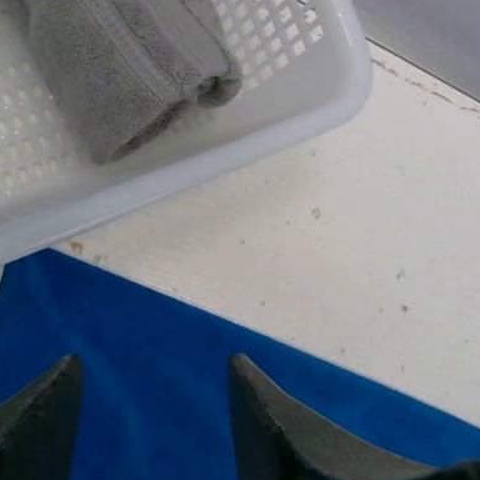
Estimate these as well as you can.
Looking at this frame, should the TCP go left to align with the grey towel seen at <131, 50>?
Yes

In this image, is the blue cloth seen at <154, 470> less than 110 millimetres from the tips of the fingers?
No

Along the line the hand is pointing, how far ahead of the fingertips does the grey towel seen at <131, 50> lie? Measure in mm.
146

